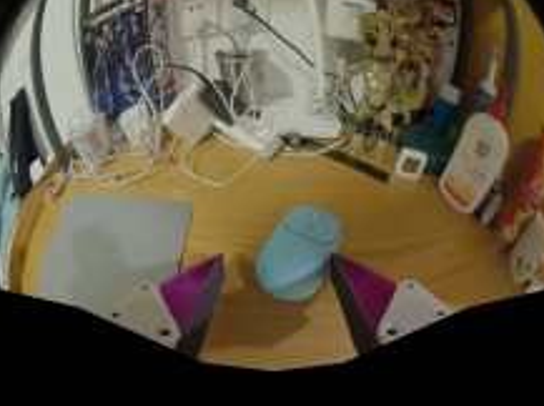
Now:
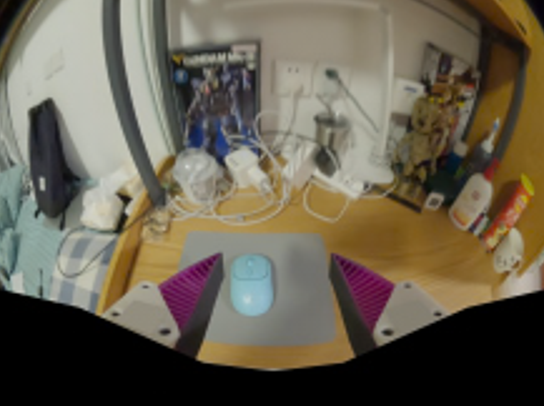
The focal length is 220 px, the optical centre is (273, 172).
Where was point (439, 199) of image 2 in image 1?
[420, 160]
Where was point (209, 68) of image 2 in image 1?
[106, 24]
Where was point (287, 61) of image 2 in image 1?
[188, 0]
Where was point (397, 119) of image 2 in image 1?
[348, 55]
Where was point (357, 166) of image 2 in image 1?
[285, 116]
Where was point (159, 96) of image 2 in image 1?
[83, 65]
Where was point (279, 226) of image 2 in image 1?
[146, 189]
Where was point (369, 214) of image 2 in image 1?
[287, 178]
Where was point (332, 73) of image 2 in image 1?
[240, 2]
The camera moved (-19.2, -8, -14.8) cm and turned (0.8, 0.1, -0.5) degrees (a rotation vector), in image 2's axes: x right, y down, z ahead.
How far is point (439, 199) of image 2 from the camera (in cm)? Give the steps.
In image 1: (420, 160)
Lens distortion: too large to triangulate
Depth ~ 42.1 cm
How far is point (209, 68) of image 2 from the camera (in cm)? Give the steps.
In image 1: (106, 24)
Lens distortion: too large to triangulate
Depth ~ 39.2 cm
